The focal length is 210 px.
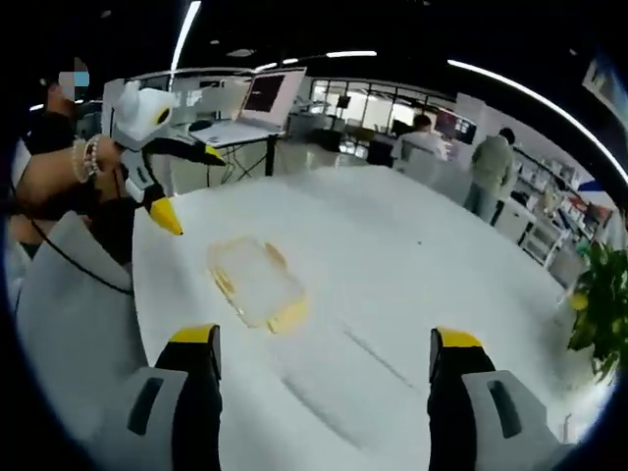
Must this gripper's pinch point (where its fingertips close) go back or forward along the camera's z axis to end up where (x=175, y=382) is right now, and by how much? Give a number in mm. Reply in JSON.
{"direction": "back", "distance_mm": 78}

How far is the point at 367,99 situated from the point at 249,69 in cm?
325.6

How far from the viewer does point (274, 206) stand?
1.681 feet

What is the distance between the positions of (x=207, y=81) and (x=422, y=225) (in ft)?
18.907

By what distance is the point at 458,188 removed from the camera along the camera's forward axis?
1.129 meters

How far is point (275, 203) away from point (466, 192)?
4.030 ft

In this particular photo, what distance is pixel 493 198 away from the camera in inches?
71.80

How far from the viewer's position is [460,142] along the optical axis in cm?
258.3

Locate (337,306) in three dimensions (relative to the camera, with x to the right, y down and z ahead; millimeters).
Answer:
(23, 102, 301)

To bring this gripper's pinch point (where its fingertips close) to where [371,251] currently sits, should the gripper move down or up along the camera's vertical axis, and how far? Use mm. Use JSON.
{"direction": "up", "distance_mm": 28}

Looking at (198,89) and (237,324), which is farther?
(198,89)

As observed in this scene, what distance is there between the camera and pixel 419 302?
1.084 ft

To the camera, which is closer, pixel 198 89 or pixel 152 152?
pixel 152 152

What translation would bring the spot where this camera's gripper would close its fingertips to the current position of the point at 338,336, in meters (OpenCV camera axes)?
(0.011, 0.076, 0.132)

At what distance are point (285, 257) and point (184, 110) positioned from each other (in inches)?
220.76

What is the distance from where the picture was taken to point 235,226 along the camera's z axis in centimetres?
41.8

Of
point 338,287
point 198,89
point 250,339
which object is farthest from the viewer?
point 198,89

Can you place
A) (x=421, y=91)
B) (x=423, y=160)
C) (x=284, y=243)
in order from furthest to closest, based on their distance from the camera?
(x=421, y=91), (x=423, y=160), (x=284, y=243)

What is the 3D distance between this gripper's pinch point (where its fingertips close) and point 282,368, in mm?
141

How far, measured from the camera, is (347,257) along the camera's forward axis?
0.400 m

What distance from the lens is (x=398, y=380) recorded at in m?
0.212

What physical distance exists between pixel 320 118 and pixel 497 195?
178.20 inches

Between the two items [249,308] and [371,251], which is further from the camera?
[371,251]

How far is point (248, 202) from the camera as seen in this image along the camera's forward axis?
1.670 feet

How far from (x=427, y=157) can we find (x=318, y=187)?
3.267 feet

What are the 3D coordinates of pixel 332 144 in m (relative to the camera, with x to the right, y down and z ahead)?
(0.269, -2.451, 5.028)

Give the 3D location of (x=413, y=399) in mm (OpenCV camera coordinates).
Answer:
(118, 207, 187)
